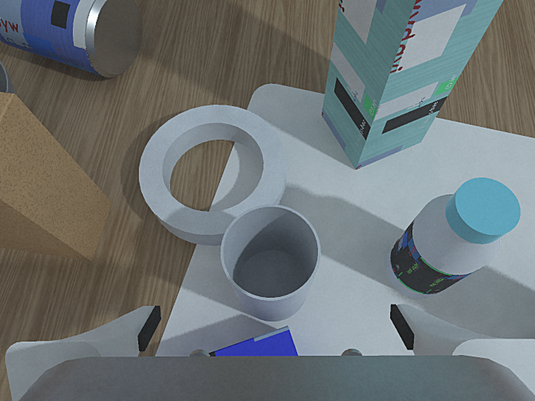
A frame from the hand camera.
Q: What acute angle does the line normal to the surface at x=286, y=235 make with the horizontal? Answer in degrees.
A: About 1 deg
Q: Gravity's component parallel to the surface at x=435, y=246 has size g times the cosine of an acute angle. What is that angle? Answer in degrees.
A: About 22 deg
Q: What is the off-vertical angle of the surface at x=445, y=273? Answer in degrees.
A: About 0 deg
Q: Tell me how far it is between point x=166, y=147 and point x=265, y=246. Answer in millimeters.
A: About 109mm
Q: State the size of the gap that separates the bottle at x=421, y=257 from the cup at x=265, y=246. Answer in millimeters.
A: About 56mm
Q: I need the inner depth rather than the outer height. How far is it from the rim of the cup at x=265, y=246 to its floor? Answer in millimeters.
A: About 76mm
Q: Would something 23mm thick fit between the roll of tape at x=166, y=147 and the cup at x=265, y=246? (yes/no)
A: No
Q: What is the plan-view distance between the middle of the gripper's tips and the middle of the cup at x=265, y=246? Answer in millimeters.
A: About 43mm
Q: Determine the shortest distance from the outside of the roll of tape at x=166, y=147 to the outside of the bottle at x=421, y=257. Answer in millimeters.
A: About 87mm
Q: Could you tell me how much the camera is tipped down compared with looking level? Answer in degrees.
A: About 65 deg
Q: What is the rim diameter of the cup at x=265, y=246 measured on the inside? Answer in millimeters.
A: About 51mm
